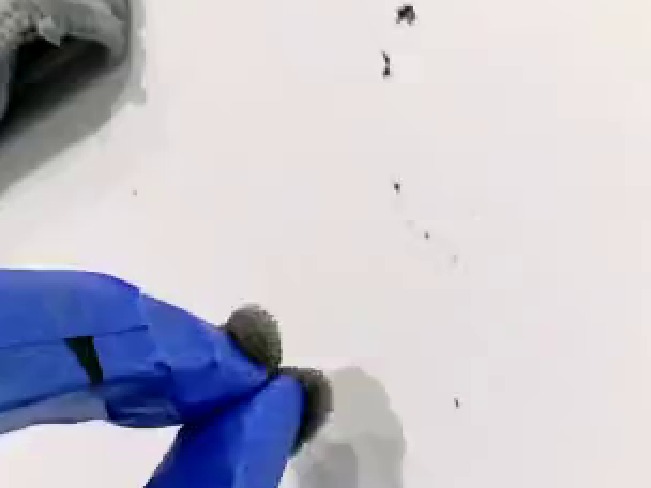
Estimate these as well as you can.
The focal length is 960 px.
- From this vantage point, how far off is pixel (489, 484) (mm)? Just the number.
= 140
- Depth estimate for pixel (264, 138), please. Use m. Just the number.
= 0.186
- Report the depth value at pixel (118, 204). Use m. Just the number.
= 0.210
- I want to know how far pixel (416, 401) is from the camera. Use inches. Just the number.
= 5.9
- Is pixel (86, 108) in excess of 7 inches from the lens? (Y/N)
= Y
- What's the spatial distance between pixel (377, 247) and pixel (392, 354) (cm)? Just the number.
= 1.9
